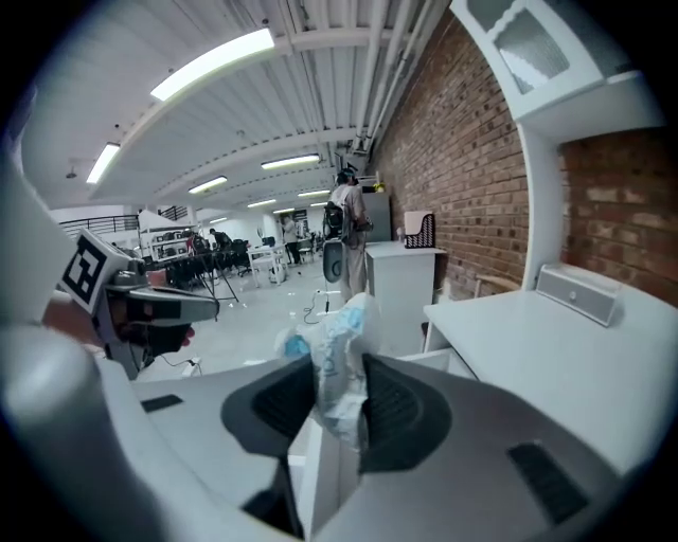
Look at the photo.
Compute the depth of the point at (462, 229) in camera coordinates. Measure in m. 0.933
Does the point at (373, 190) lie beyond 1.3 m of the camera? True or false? true
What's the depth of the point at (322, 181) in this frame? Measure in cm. 376.5
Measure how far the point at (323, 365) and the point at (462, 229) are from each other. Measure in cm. 125.6
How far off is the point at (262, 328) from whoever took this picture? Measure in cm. 165.2
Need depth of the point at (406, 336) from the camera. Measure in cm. 133.4
